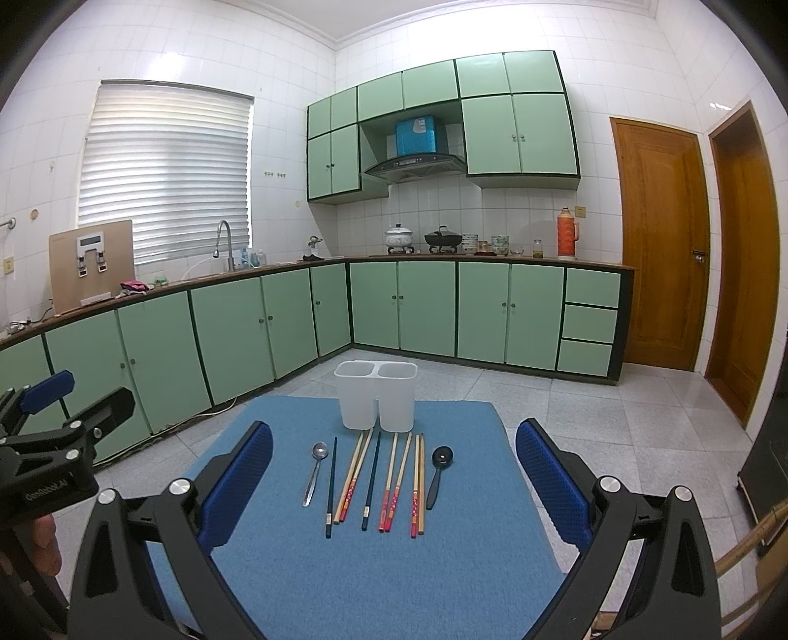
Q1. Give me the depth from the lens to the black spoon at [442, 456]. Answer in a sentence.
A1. The distance from the camera to the black spoon at [442, 456] is 464 millimetres.

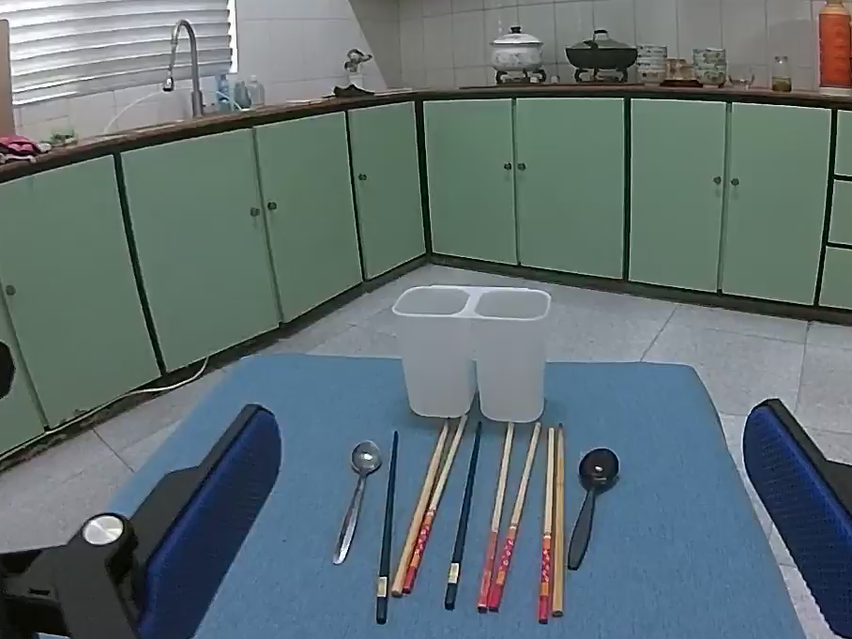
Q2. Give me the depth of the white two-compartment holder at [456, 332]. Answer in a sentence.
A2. The distance from the camera to the white two-compartment holder at [456, 332] is 539 millimetres.

